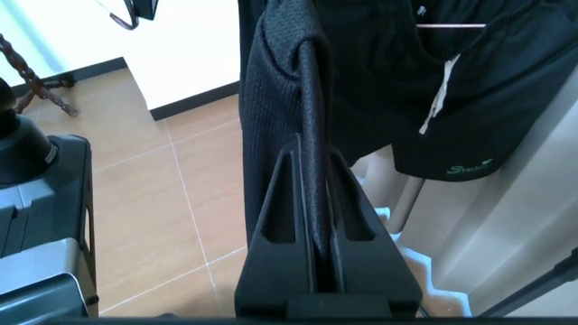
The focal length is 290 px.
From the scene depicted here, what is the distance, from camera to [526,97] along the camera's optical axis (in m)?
0.498

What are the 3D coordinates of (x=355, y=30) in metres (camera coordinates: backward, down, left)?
(-0.454, -0.208, -0.103)

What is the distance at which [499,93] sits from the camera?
1.621 ft

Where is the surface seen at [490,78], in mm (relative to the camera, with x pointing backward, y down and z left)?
(-485, -143, -338)

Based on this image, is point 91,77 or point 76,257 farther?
point 91,77

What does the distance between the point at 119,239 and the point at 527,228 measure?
146.8 cm

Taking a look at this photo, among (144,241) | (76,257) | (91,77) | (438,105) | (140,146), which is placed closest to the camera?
(76,257)

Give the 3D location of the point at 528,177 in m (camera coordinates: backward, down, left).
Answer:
(-0.607, 0.030, -0.503)

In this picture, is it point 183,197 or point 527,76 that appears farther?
point 183,197

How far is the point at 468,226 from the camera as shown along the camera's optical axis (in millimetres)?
830

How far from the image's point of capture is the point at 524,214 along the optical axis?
0.673 metres

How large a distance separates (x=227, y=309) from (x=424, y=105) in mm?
971

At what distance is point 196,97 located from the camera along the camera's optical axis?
1.840 meters

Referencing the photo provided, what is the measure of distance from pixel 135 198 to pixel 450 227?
54.01 inches

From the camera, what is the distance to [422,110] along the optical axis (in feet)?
1.797

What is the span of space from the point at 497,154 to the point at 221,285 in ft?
3.296

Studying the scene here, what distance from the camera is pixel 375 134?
62.5 centimetres

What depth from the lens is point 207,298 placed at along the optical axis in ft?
3.623

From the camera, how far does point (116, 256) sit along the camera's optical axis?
1.234m

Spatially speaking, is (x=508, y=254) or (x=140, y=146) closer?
(x=508, y=254)

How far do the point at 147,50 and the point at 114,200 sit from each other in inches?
32.36

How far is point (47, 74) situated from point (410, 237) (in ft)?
8.397

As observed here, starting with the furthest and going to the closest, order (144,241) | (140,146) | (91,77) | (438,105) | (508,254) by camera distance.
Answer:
(91,77) > (140,146) > (144,241) > (508,254) > (438,105)
